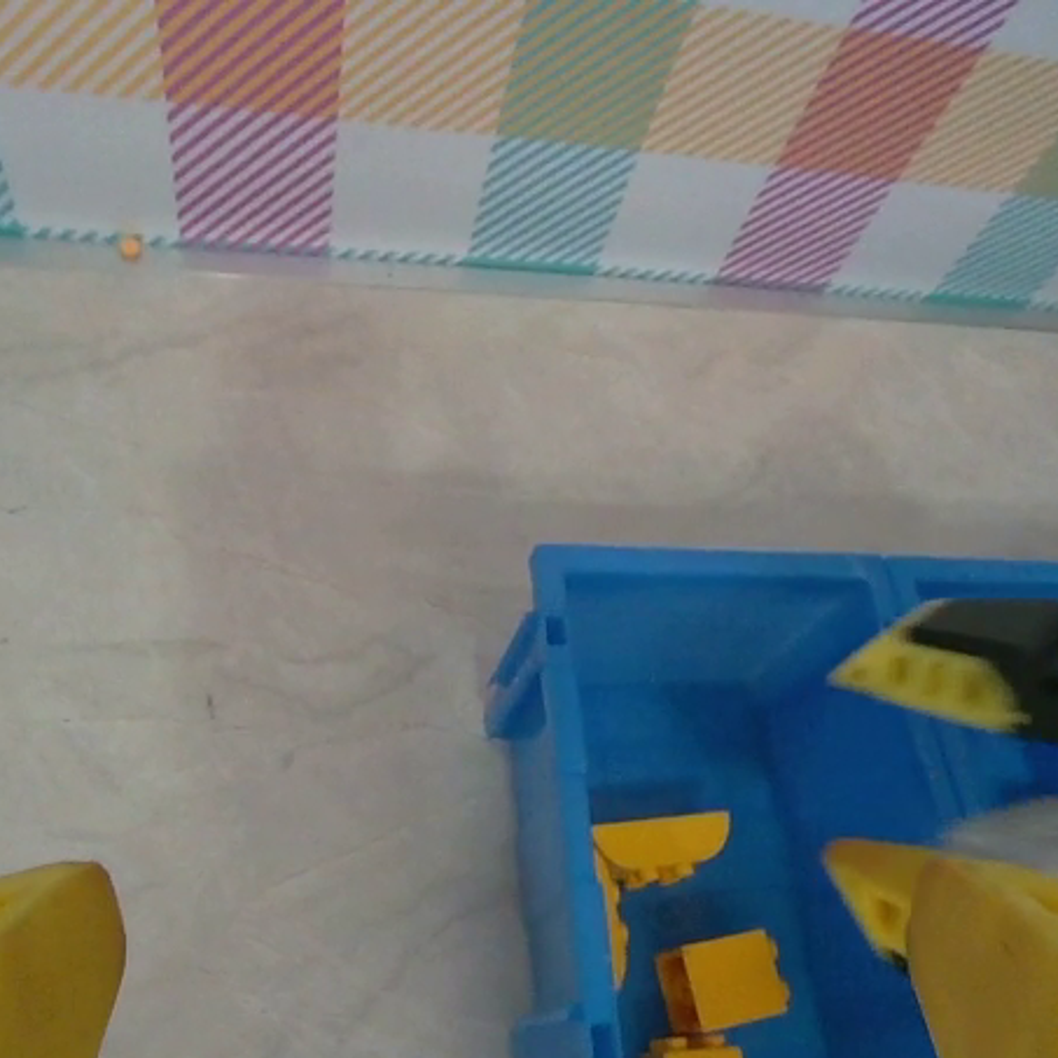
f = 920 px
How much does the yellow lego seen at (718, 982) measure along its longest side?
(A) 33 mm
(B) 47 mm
B
